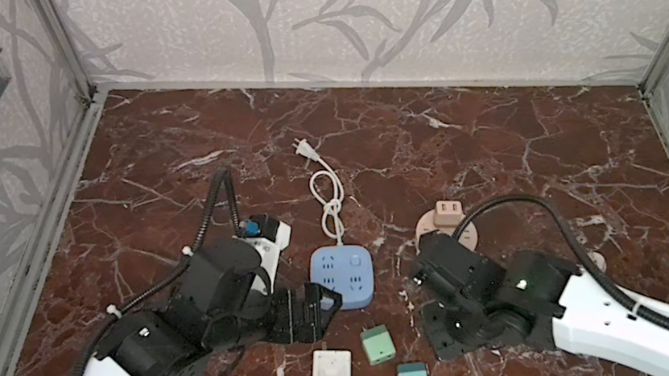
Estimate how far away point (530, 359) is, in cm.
88.2
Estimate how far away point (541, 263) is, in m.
0.564
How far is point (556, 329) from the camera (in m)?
0.532
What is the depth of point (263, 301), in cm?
67.6
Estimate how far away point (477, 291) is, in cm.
60.1
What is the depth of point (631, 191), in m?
1.080
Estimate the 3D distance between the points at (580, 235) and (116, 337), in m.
0.774
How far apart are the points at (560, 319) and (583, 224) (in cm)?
56.2
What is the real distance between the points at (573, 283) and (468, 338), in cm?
16.7
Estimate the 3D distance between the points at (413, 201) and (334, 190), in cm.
14.4
